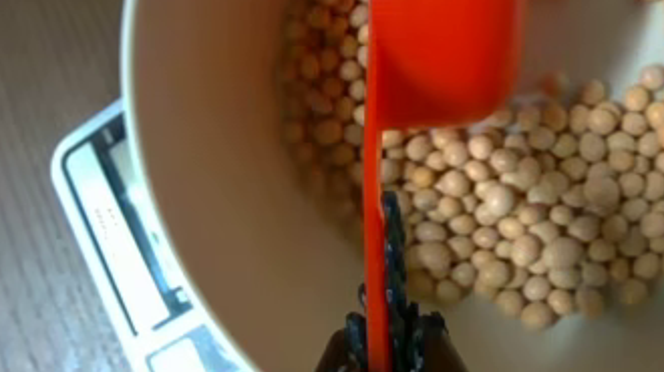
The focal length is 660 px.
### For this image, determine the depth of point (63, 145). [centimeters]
The estimated depth of point (63, 145) from the camera is 22.7 centimeters.

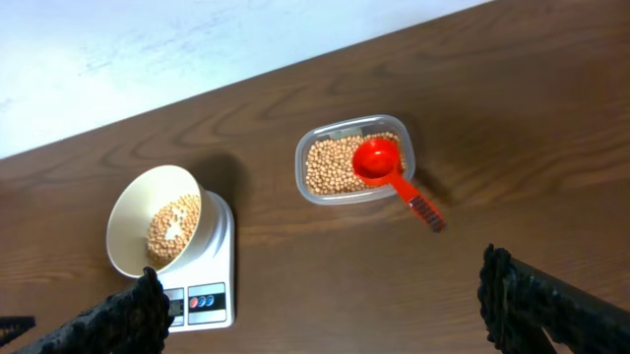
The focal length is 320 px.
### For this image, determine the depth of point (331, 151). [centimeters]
The estimated depth of point (331, 151) from the camera is 47.4 centimeters.

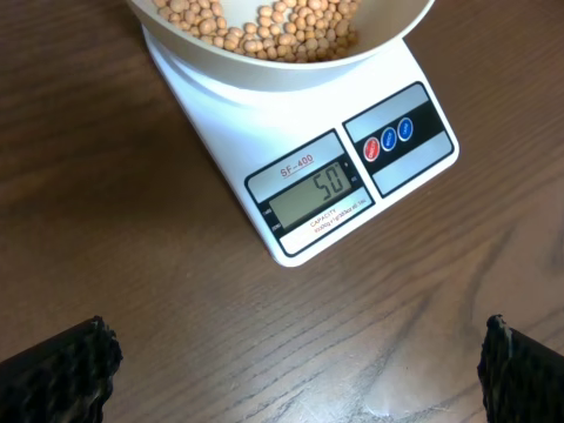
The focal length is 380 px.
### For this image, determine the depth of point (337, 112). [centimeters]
The estimated depth of point (337, 112) from the camera is 24.1 centimeters.

